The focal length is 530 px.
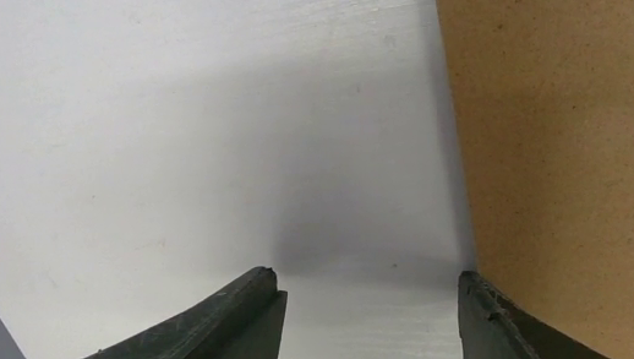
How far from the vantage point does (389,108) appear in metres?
0.128

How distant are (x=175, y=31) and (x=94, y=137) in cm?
4.1

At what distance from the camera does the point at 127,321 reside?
18.2 cm

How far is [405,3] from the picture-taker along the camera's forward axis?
118 millimetres

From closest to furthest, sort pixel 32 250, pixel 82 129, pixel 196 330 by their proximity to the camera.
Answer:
pixel 196 330
pixel 82 129
pixel 32 250

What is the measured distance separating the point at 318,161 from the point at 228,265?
0.046 meters

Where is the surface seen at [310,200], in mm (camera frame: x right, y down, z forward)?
(-1, 6, 144)

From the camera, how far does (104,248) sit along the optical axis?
0.556ft

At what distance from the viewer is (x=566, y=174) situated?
0.404 feet

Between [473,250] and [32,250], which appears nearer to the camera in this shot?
[473,250]

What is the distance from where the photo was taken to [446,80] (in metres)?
0.122

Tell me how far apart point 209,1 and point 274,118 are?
0.099 feet

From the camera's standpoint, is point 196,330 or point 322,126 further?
point 322,126

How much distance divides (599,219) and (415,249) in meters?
0.048

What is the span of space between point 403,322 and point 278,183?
0.183 ft

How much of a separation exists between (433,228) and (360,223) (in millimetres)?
20

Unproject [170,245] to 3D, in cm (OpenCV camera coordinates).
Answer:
(-4.3, 2.0, 16.3)

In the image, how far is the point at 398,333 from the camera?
15.6 centimetres

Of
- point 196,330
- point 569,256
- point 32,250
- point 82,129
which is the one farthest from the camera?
point 32,250

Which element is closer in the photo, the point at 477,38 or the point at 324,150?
the point at 477,38

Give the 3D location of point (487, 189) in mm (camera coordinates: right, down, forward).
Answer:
(43, 2, 130)

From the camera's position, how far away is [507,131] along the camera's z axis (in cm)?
12.3

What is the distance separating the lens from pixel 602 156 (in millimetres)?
120
